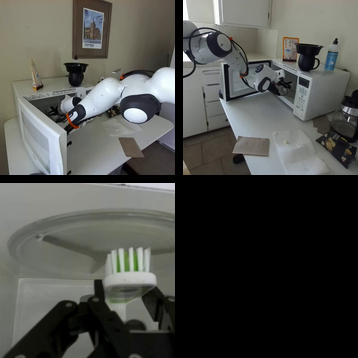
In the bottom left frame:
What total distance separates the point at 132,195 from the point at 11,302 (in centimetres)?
32.4

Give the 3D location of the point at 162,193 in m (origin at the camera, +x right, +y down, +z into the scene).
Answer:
(0.052, -0.054, 0.125)

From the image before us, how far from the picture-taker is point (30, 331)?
9.4 cm

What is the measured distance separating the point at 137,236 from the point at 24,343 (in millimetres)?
156

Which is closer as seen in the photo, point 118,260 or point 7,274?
point 118,260

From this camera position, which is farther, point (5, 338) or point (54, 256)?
point (5, 338)

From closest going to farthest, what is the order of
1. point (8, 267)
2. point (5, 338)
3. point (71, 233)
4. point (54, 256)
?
point (71, 233)
point (54, 256)
point (8, 267)
point (5, 338)

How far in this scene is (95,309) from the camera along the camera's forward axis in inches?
4.45

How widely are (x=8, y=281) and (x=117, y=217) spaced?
0.847ft

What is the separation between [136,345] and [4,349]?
0.34 metres

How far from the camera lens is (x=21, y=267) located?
321 millimetres

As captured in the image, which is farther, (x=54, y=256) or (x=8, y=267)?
(x=8, y=267)

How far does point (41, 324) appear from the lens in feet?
0.33

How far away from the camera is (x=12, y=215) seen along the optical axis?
0.15 meters

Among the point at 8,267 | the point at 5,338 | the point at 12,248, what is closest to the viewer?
the point at 12,248

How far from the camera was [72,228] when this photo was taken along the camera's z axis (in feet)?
0.58

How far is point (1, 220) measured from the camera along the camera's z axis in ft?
0.54

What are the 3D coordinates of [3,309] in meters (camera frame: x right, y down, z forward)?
(-0.149, 0.068, 0.317)

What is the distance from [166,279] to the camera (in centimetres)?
41.6

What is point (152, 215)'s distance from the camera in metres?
0.15

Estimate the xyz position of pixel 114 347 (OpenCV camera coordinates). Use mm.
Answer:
(11, 32, 74)

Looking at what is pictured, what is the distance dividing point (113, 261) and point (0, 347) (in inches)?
11.02
